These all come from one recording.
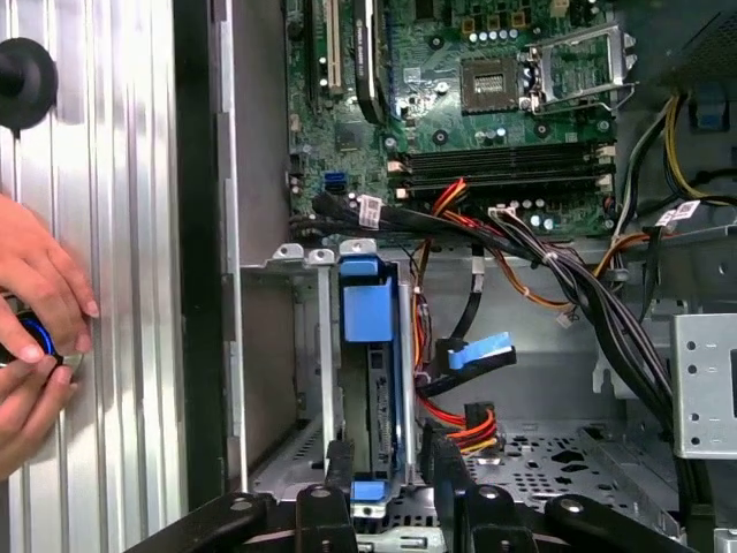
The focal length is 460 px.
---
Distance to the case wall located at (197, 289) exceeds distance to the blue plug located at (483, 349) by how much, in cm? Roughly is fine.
3cm

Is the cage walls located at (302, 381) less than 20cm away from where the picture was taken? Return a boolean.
false

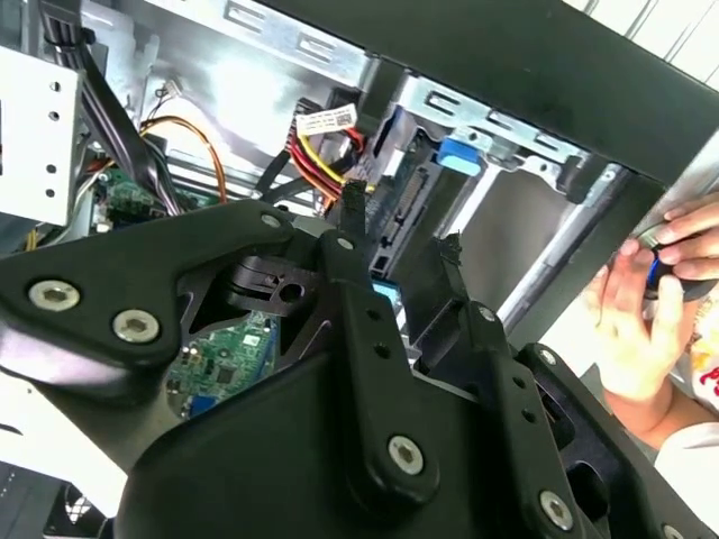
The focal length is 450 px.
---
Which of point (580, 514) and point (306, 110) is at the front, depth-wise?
point (580, 514)

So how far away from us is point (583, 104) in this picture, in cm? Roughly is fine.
15cm

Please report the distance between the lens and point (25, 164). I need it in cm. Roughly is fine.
16cm

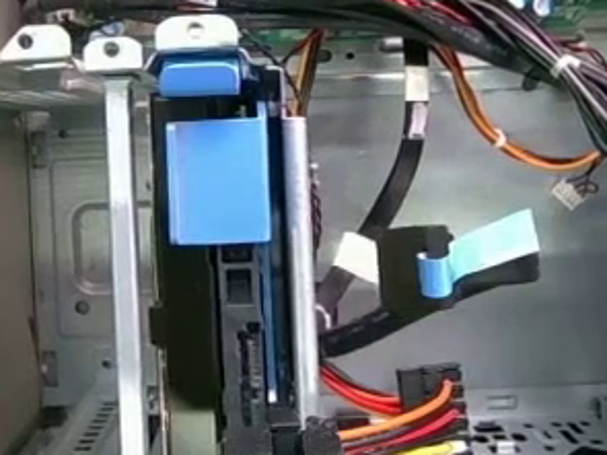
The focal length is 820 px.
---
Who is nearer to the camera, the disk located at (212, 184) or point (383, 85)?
the disk located at (212, 184)

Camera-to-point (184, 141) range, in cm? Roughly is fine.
17cm

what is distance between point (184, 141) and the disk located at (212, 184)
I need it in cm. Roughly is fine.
1cm

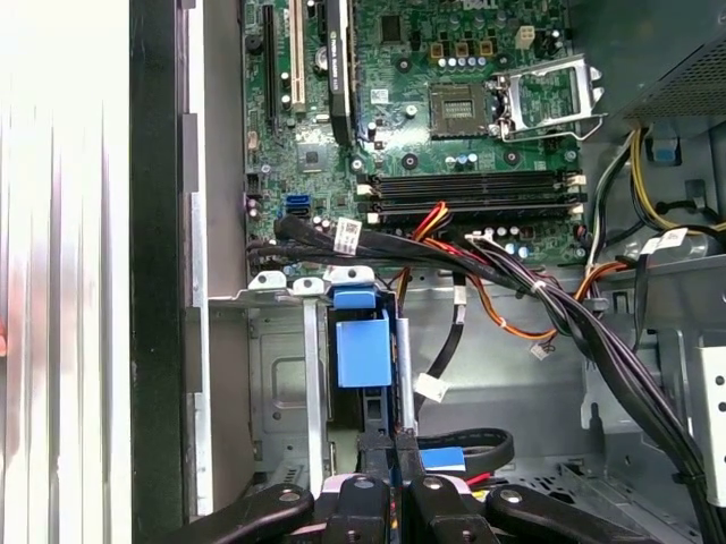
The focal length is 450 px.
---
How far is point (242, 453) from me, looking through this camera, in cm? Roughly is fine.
29cm

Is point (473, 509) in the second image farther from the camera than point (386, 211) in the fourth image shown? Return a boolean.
false

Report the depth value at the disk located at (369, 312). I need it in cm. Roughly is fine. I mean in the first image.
22cm

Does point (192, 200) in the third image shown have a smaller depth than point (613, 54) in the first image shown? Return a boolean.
true

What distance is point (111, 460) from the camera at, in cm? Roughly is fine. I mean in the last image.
33cm

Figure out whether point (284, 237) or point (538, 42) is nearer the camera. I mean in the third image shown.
point (284, 237)

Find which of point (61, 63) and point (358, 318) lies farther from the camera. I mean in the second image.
point (61, 63)

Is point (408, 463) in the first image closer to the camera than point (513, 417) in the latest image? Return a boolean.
true

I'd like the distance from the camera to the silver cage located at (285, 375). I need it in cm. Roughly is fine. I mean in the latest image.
33cm

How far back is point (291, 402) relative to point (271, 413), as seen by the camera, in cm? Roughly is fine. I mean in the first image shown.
5cm

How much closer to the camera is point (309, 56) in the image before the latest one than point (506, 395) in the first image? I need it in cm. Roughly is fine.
10cm

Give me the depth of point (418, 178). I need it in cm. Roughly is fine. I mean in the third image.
33cm

